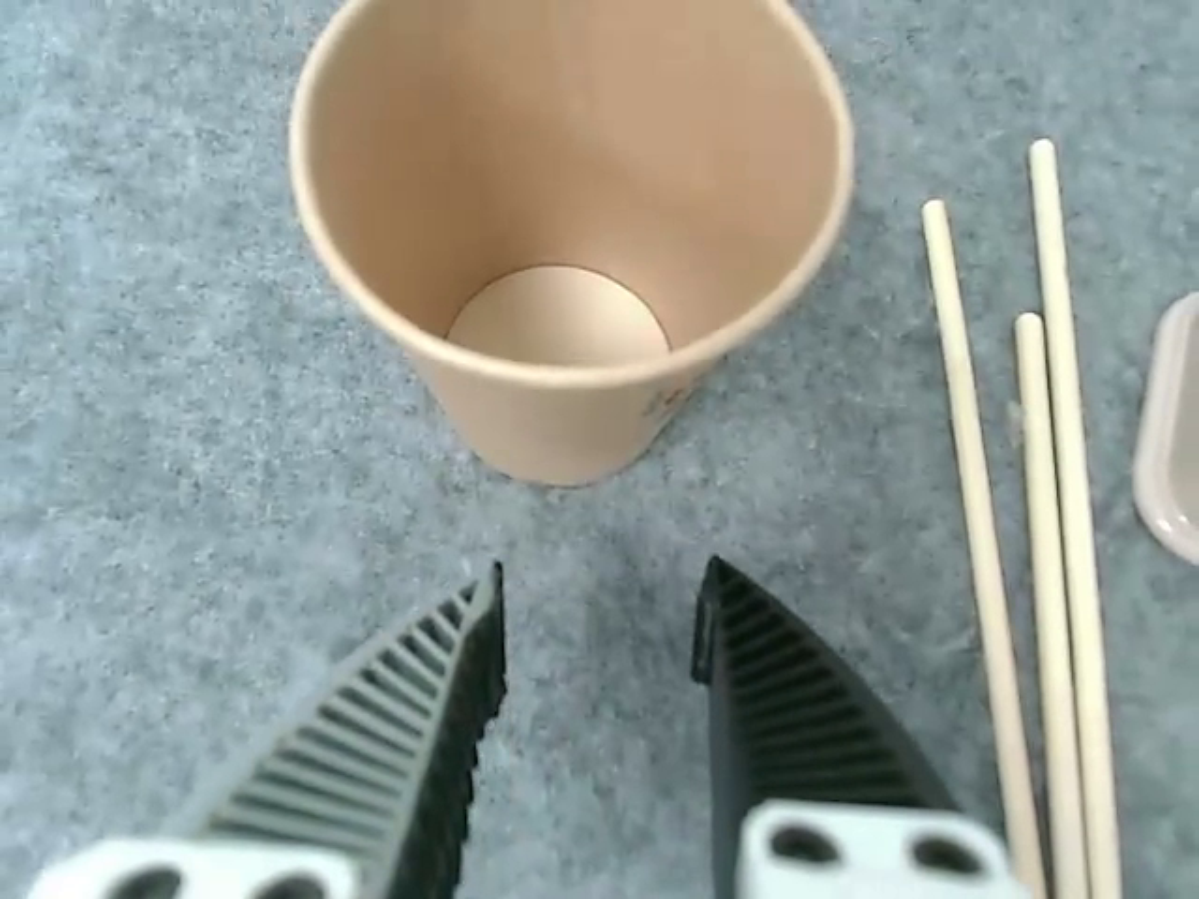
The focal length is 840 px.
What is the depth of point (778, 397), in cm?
19.9
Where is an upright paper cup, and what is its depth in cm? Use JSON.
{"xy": [561, 242], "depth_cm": 19.1}
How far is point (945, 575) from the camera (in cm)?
19.0
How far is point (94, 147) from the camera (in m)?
0.206
